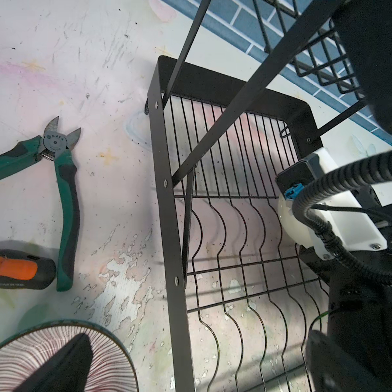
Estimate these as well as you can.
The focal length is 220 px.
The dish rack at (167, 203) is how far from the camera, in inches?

approx. 9.0 in

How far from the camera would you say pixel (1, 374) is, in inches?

approx. 5.8 in

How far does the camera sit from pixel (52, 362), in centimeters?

approx. 7.2 cm

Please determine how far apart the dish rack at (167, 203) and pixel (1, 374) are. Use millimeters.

approx. 175 mm

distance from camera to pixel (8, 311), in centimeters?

approx. 19.1 cm

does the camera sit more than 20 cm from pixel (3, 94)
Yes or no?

yes

